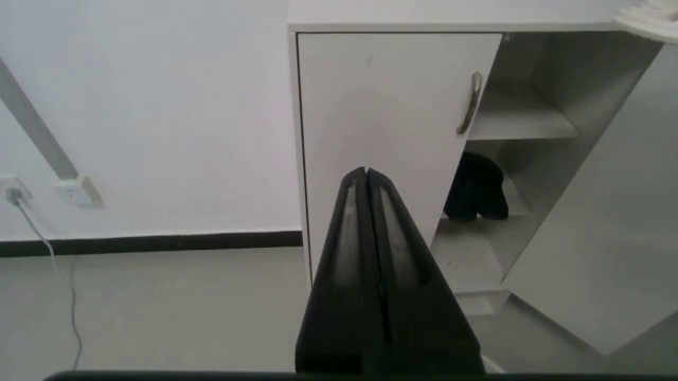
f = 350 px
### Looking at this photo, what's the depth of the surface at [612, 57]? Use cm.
59.4

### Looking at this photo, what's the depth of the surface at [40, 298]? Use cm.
104.0

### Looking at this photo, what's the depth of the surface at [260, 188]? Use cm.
100.4

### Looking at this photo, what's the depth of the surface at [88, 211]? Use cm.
101.6

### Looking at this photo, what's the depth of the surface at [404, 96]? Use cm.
49.1

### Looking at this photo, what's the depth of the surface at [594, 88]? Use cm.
63.6

